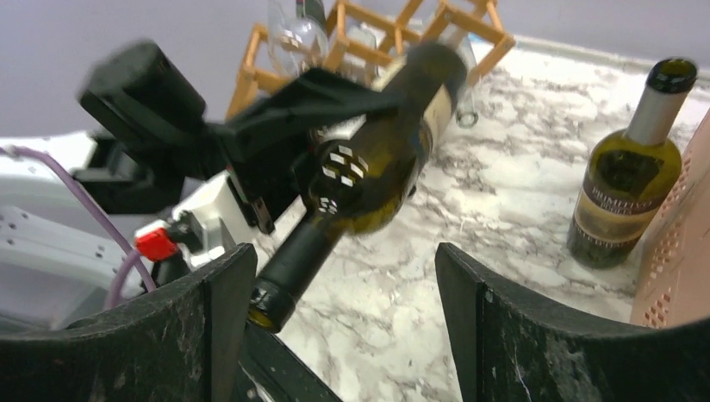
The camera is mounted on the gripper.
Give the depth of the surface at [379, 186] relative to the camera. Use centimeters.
Roughly 23 cm
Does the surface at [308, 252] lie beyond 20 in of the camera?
No
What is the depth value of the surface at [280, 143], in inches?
Roughly 11 in
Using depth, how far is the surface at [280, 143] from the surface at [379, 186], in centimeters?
Roughly 8 cm
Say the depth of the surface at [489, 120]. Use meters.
Roughly 0.67 m
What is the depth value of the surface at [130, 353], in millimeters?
Roughly 69 mm
